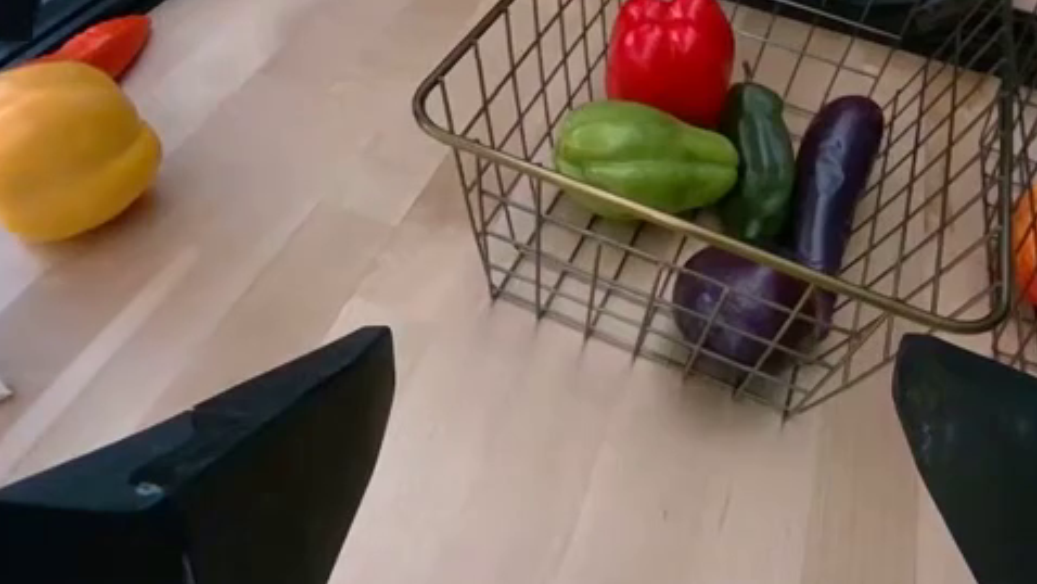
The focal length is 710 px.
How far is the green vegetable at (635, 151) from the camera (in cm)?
37.1
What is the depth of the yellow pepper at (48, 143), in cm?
32.6
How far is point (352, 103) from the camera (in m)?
0.430
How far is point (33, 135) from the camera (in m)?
0.304
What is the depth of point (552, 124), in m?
0.431
